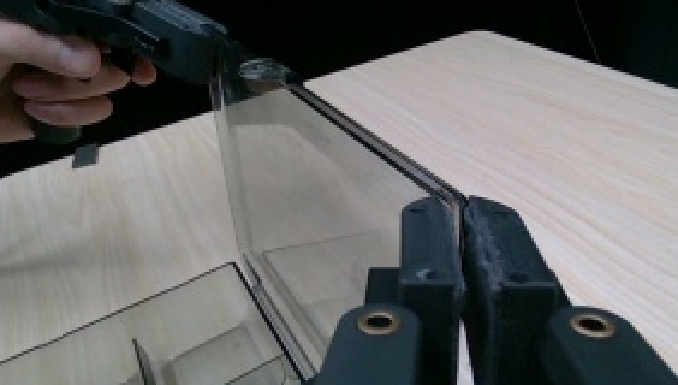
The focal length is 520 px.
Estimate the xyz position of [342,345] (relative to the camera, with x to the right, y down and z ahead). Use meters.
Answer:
(0.001, 0.019, 0.064)

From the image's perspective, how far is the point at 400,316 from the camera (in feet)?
0.22

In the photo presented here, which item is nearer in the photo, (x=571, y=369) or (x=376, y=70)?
(x=571, y=369)

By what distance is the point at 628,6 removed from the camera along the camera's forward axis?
4.122 feet

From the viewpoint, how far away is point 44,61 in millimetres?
268

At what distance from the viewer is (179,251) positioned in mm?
388

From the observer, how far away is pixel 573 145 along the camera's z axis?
1.381 ft

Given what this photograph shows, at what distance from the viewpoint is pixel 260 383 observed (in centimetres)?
27.4

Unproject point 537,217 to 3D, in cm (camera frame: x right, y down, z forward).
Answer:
(13.8, 1.8, 34.9)

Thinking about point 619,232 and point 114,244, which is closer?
point 619,232

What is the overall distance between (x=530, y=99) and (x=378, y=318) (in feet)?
1.60

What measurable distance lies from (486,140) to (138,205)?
29.8 cm

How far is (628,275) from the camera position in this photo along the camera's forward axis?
0.29 metres

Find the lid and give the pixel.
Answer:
(316, 188)

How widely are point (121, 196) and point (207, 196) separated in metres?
0.08

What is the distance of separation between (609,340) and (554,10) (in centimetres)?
137.8

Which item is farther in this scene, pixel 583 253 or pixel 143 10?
pixel 583 253

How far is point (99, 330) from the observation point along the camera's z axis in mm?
271
